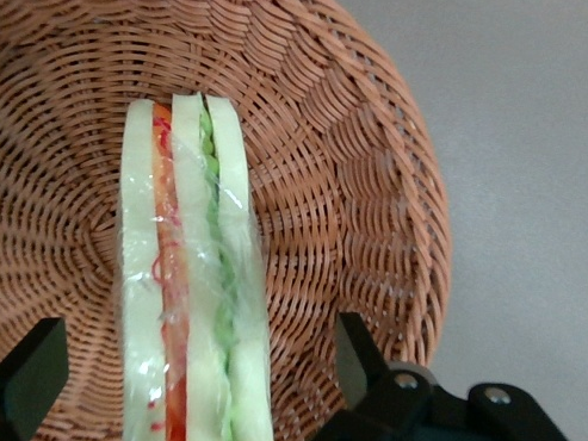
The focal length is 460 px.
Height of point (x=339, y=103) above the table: 3.8 cm.
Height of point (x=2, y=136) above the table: 1.6 cm.
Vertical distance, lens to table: 24.5 cm.
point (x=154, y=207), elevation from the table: 7.8 cm.
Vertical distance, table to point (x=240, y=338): 10.6 cm.
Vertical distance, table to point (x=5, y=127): 1.5 cm.
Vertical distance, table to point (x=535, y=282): 0.0 cm.
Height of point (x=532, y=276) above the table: 0.0 cm.
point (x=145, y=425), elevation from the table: 12.2 cm.
